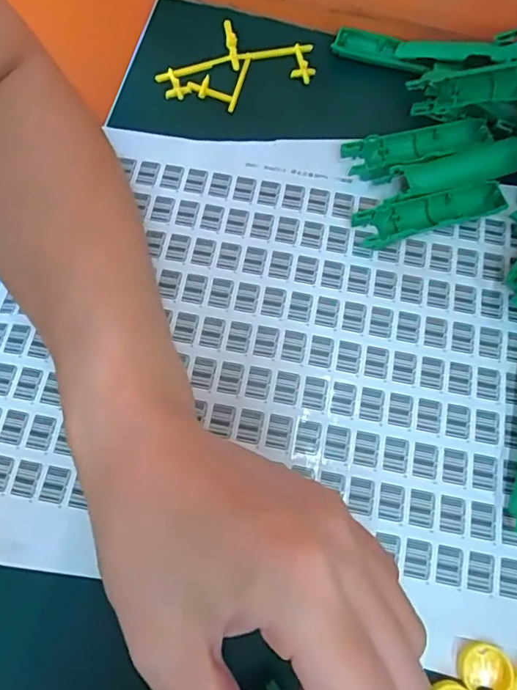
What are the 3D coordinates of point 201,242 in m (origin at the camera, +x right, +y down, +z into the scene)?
(-0.029, -0.052, 0.263)

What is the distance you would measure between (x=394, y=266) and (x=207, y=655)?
18.6cm

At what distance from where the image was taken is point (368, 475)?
23.4cm

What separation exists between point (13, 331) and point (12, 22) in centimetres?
13.9

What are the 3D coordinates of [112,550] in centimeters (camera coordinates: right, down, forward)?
(-4.4, 6.1, 16.1)

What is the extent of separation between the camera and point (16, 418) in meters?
0.24

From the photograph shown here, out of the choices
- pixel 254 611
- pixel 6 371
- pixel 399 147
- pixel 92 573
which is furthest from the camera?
pixel 399 147

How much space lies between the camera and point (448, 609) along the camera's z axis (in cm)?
22.0

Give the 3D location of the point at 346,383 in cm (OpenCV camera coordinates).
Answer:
(4.0, 1.7, 24.4)

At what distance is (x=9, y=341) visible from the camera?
25.2cm

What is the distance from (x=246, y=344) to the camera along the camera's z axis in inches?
9.79

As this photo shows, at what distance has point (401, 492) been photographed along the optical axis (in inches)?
9.12

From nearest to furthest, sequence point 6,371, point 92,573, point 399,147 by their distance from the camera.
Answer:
point 92,573, point 6,371, point 399,147

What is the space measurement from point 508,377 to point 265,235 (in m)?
0.13

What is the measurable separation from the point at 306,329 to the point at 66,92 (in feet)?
0.51

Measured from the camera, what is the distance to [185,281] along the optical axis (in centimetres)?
25.8

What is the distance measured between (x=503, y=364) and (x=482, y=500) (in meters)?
0.06

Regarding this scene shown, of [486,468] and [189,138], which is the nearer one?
[486,468]

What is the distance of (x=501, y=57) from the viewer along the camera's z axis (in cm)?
26.3

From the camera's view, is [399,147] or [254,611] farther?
[399,147]

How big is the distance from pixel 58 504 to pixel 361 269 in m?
0.18

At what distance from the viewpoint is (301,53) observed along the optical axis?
0.30 m
